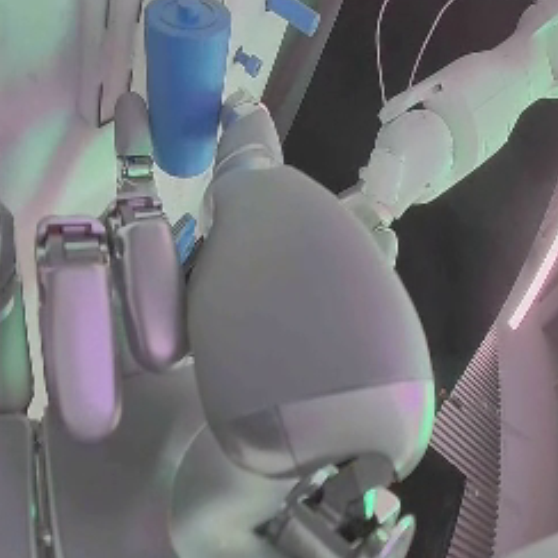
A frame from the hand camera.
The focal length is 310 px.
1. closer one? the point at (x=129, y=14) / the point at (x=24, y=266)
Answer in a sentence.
I'd say the point at (x=129, y=14).
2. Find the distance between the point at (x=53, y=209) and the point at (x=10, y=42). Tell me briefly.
Just about 8 centimeters.
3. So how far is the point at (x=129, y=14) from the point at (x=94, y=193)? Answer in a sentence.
It comes to 9 centimeters.
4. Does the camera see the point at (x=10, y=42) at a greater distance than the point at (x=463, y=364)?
no
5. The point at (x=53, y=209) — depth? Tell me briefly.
12 centimeters from the camera.
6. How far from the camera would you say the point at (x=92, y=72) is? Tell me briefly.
About 9 centimeters.
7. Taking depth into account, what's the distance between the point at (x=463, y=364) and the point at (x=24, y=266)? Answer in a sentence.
It's about 136 centimeters.
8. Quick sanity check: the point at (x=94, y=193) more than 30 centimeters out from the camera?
no
